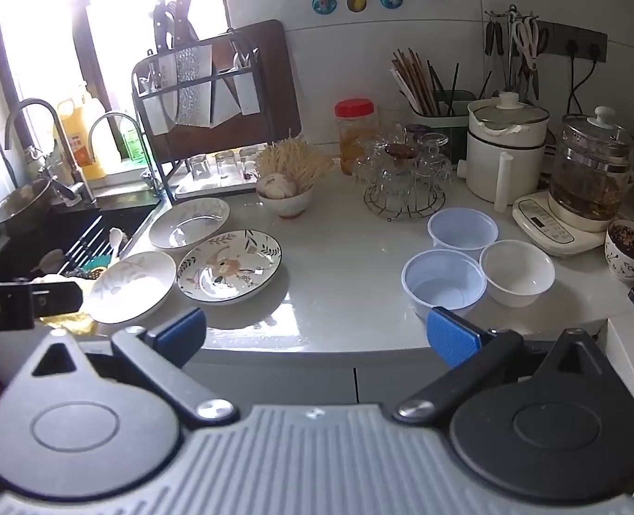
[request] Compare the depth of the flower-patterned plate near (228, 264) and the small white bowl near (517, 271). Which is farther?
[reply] The flower-patterned plate
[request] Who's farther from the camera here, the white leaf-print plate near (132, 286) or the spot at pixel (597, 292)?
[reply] The white leaf-print plate near (132, 286)
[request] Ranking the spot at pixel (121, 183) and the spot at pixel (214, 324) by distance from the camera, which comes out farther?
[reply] The spot at pixel (121, 183)
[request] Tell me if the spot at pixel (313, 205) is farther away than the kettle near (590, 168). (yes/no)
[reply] Yes
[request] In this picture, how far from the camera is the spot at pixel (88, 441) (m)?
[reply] 0.042 metres
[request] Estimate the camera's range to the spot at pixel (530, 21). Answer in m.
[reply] 0.496 metres
